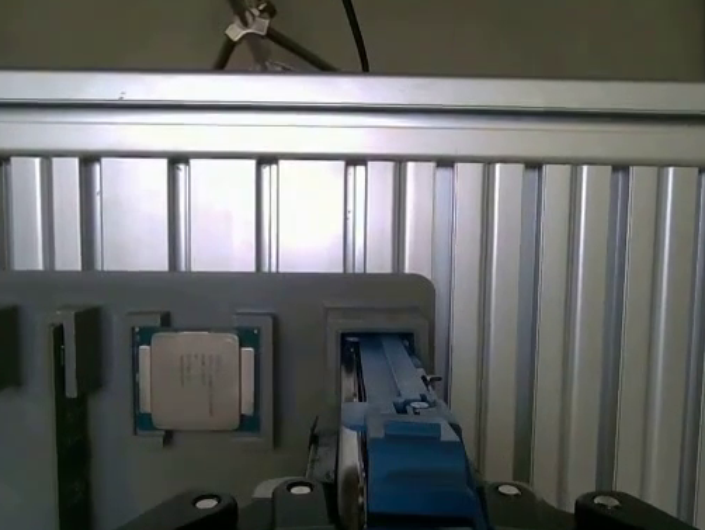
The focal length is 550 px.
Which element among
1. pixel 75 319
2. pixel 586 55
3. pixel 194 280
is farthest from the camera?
pixel 586 55

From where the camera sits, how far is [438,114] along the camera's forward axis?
0.812 ft

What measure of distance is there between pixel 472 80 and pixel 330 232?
0.300 feet

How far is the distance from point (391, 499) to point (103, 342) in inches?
7.05

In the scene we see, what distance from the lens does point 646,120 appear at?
0.252m

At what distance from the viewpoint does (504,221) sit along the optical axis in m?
0.250

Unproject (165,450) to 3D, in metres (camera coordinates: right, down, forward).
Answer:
(-0.083, 0.082, 0.239)

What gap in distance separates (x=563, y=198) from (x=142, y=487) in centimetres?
22.9

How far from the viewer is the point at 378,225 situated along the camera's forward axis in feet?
0.814

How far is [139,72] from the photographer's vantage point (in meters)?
0.240

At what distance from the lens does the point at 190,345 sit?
0.739 ft

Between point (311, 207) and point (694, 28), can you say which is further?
point (694, 28)

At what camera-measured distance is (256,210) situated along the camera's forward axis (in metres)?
0.246

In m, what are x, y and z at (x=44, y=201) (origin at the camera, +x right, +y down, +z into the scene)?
(-0.138, -0.028, 0.243)

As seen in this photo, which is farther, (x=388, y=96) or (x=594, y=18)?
(x=594, y=18)

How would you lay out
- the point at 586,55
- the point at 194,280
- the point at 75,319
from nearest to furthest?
the point at 75,319 → the point at 194,280 → the point at 586,55

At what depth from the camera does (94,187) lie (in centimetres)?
24.5

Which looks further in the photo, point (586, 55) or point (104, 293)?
point (586, 55)

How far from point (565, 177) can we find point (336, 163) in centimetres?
10.3

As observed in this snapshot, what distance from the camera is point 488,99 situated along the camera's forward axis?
24.6 cm

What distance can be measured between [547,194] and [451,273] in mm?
56

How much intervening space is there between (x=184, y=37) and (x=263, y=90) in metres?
0.873

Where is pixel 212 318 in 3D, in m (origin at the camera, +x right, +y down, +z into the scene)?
(-0.060, 0.023, 0.235)
